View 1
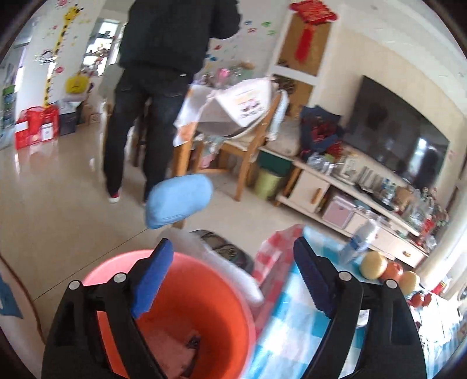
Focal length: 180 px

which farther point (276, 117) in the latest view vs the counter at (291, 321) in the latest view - point (276, 117) in the latest view
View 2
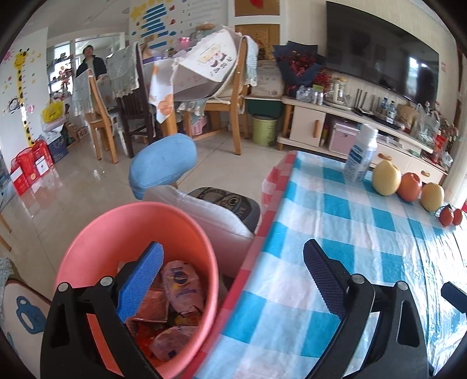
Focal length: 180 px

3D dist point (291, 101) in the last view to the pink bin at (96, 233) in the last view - 134.7 cm
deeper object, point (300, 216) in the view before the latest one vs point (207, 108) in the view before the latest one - point (300, 216) in the view before the latest one
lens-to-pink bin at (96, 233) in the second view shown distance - 19.2 cm
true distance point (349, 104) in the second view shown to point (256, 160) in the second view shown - 98.3 cm
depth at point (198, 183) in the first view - 54.5 cm
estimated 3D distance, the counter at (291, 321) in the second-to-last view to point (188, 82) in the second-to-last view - 100.7 cm
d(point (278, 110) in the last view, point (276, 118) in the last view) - 7.5 cm
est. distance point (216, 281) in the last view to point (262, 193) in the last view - 51.0 cm
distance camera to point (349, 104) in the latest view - 117.7 cm
